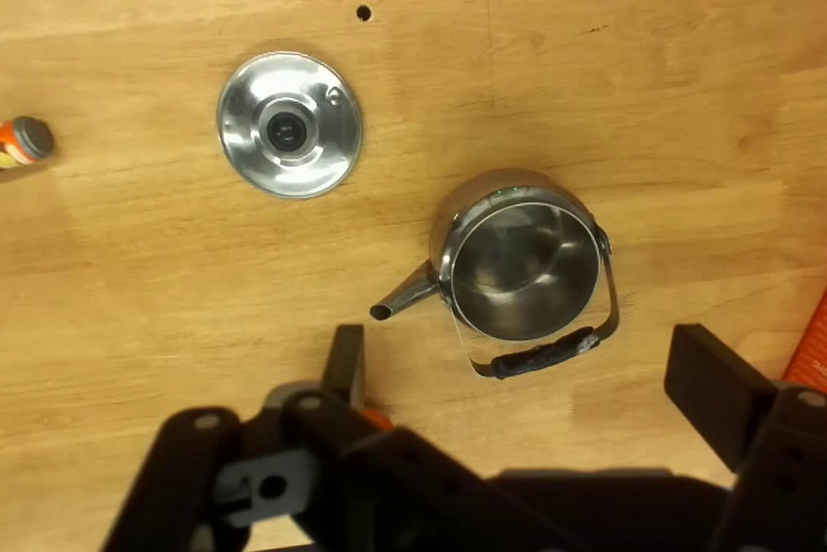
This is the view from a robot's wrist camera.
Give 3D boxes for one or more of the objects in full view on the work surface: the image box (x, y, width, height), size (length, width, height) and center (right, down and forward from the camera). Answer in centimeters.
- silver metal lid: [217, 52, 145, 147], [9.1, 9.0, 3.0], [-8.1, -9.7, 37.6] cm
- silver metal kettle: [370, 168, 249, 210], [14.7, 13.4, 7.5], [7.2, 0.0, 40.3] cm

